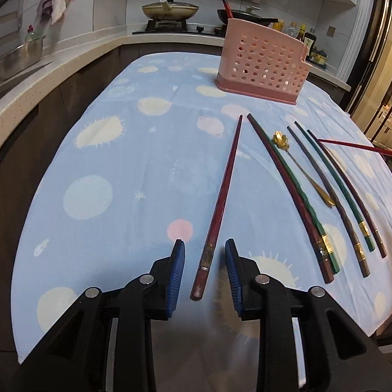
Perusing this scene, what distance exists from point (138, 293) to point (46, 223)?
0.12 meters

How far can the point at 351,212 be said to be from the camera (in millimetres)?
169

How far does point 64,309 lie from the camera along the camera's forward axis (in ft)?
0.28

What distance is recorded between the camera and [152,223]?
0.450ft

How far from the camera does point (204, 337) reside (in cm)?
9.2

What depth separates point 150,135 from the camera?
0.650 ft

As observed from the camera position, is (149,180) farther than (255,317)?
Yes

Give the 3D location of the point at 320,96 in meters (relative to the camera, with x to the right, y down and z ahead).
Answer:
(0.421, -0.345, 0.461)

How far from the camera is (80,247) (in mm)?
117

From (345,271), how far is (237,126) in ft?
0.71

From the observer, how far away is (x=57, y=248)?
4.42 inches

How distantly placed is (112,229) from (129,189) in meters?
0.04

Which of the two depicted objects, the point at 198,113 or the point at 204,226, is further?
the point at 198,113

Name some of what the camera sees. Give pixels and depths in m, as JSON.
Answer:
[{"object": "gold spoon", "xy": [300, 166], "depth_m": 0.201}, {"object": "pink perforated utensil basket", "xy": [261, 63], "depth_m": 0.256}, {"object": "dark red chopstick", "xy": [222, 199], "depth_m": 0.157}, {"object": "blue dotted cloth", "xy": [113, 169], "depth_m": 0.164}]

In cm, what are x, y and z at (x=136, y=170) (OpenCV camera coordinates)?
(-5.6, -2.3, 16.6)

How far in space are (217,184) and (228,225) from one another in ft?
0.14

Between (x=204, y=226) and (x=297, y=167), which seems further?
(x=297, y=167)

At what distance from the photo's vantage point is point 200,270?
12.0 cm
